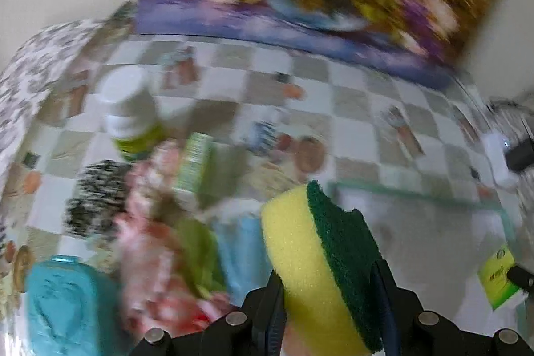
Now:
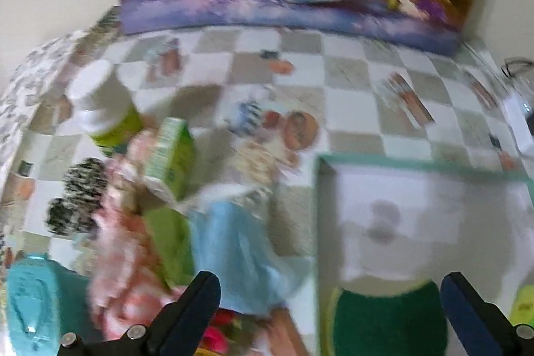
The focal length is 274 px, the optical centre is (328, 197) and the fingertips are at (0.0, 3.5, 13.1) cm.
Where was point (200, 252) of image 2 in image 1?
[230, 261]
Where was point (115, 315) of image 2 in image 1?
[152, 318]
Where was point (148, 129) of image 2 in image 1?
[172, 139]
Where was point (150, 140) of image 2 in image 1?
[176, 152]
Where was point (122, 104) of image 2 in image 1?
[150, 113]
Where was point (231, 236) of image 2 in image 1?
[262, 249]
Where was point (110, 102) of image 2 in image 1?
[141, 111]
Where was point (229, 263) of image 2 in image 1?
[261, 272]
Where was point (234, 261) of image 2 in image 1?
[264, 271]
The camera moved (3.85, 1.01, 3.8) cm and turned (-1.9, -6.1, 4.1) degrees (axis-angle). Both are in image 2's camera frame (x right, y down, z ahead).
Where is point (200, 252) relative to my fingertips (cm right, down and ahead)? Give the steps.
In image 1: (230, 261)
Lens distortion: too large to triangulate
Depth by eye: about 17.3 cm
Right of the camera: about -8.9 cm
Down from the camera: about 3.8 cm
Offset = (right, down, depth) - fingertips = (-8.9, 3.8, 17.3) - (0.0, 3.5, 13.1) = (-8.9, 0.3, 4.2) cm
Between the fingers? no
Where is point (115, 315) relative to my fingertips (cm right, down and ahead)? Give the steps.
In image 1: (152, 318)
Lens distortion: too large to triangulate
Depth by eye: about 12.5 cm
Right of the camera: about -13.9 cm
Down from the camera: about 7.7 cm
Offset = (right, down, depth) - fingertips = (-13.9, 7.7, 12.5) - (0.0, 3.5, 13.1) = (-13.9, 4.2, -0.6) cm
Between the fingers? no
